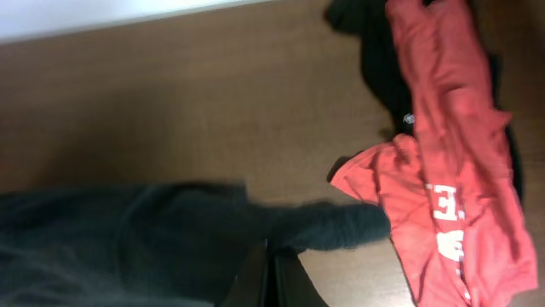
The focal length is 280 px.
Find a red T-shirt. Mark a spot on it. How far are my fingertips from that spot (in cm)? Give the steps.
Where the fingertips would meet: at (269, 254), depth ≈ 9.5 cm
Red T-shirt: at (436, 176), depth ≈ 43.4 cm
Forward = object depth - fingertip depth = 43.4 - 9.5 = 33.9 cm
Right of the fingertips ≈ 26.3 cm
Down from the fingertips ≈ 0.2 cm
Straight-line distance = √(forward² + right² + down²) = √(33.9² + 26.3² + 0.2²) = 42.9 cm
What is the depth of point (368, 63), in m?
0.508
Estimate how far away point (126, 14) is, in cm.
53.6
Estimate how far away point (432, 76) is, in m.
0.467
